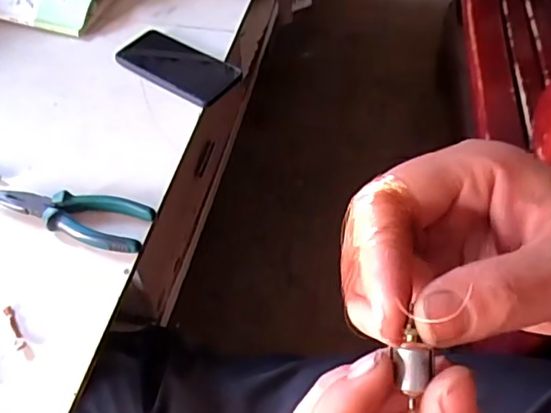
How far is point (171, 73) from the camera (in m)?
0.690
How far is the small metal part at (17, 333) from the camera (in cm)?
49.3
